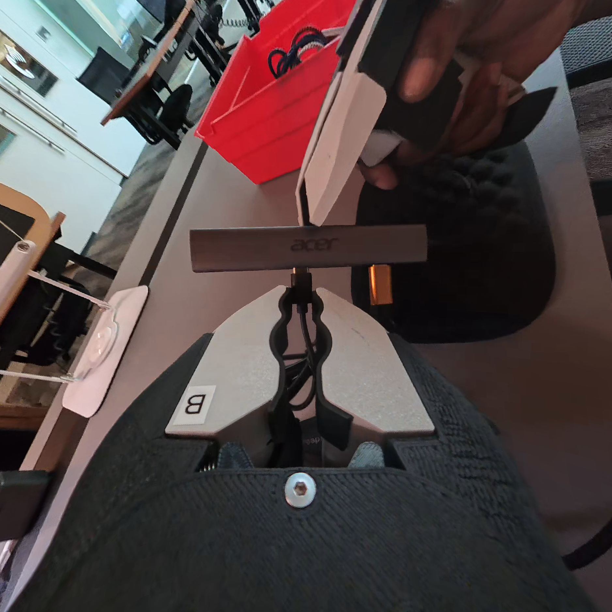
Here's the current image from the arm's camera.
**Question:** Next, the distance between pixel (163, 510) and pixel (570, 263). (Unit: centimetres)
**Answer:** ~22.2 centimetres

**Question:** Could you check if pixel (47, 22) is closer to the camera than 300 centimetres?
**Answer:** no

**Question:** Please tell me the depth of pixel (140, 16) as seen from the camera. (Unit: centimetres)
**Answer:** ~402.4 centimetres

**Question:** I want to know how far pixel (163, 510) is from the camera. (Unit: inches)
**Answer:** ~1.8 inches

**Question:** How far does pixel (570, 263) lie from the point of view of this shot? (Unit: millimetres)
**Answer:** ~158 millimetres

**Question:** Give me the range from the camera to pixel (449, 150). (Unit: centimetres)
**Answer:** ~16.1 centimetres

